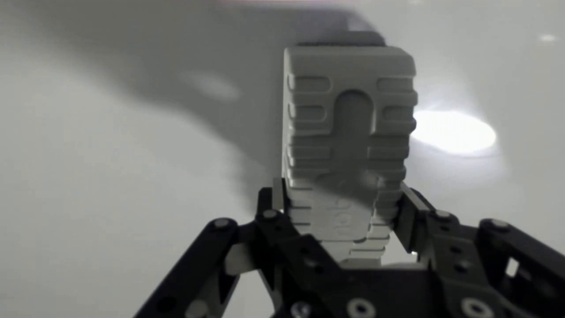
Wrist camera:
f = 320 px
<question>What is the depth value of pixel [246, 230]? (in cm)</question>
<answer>12.8 centimeters</answer>
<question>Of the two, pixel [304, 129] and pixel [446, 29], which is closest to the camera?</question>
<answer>Pixel [304, 129]</answer>
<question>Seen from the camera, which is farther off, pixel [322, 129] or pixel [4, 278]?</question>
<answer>Pixel [4, 278]</answer>
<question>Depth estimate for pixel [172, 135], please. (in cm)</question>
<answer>19.7 centimeters</answer>
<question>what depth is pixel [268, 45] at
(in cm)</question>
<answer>16.8 centimeters</answer>
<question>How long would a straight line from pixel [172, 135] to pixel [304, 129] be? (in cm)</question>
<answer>9.8 centimeters</answer>
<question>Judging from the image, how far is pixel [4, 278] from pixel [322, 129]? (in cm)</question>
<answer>30.6 centimeters</answer>
